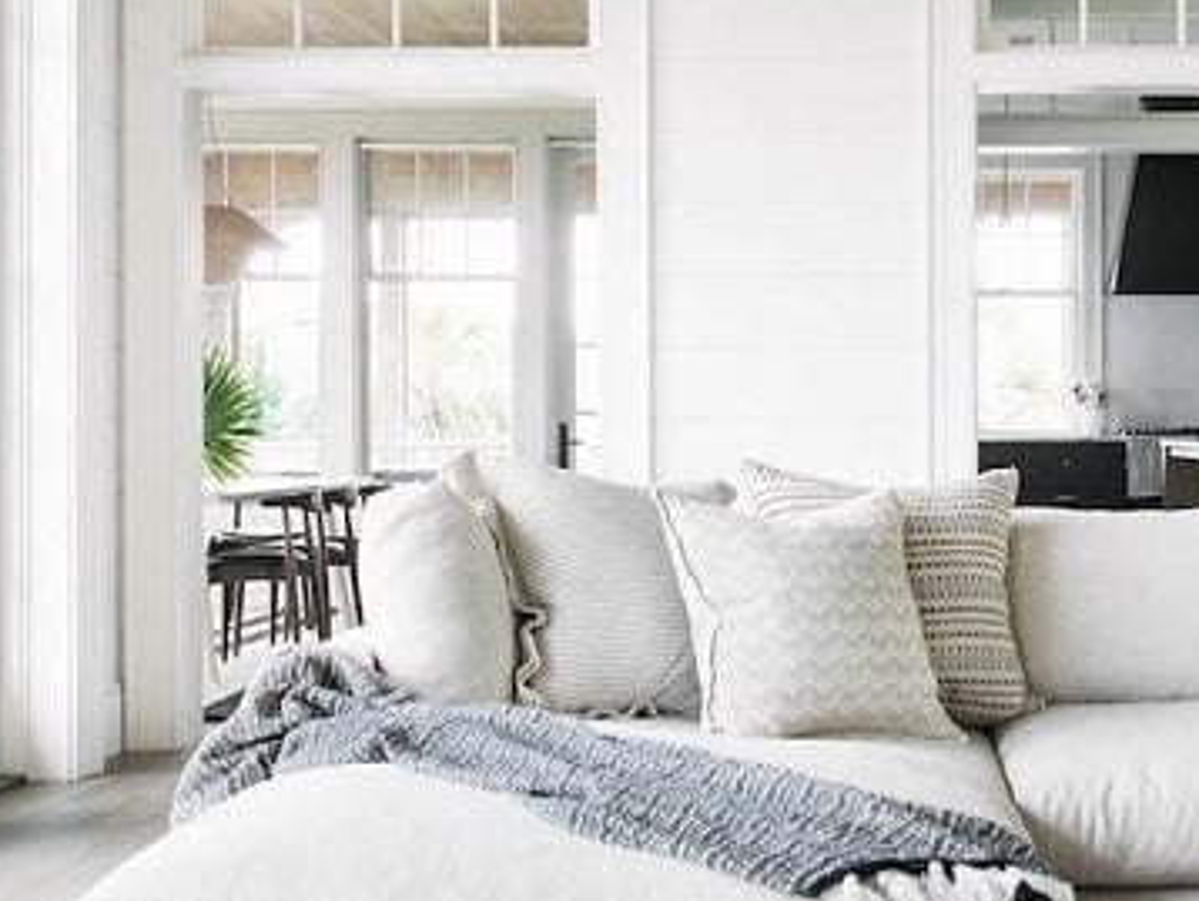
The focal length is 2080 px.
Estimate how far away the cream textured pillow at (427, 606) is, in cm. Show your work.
Endpoints: (424, 480), (448, 705)
Physical span ≈ 38.2 cm
Span in the image = √((448 - 424)² + (705 - 480)²) = 226 px
Depth = focal length × physical span / span in the image = 2080 × 38.2 / 226 = 351.6 cm
